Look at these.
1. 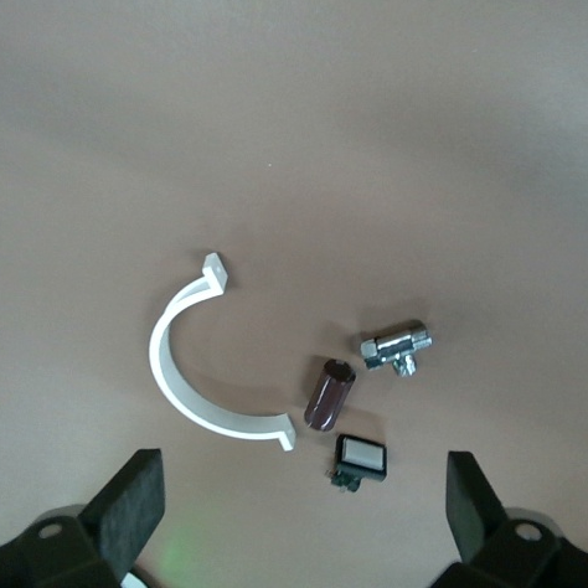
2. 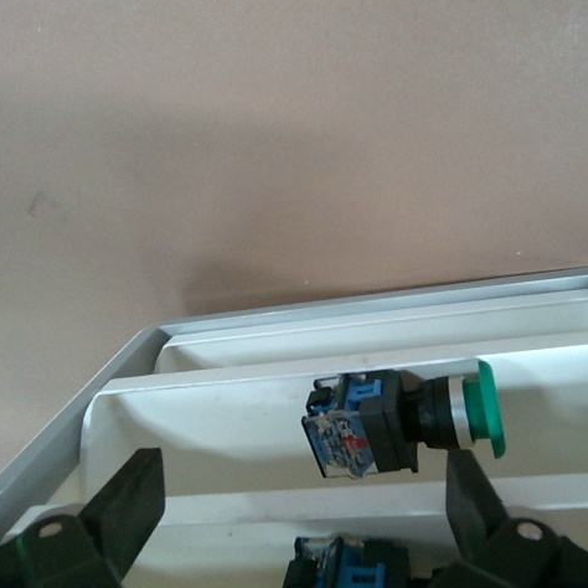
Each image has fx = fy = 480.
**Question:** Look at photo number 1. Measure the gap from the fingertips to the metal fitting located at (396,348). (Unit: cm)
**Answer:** 24.0 cm

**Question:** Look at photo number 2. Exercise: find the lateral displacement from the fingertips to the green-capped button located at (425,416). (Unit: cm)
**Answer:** Right 4.5 cm

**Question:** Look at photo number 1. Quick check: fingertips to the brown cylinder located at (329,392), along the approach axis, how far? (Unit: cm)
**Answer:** 24.7 cm

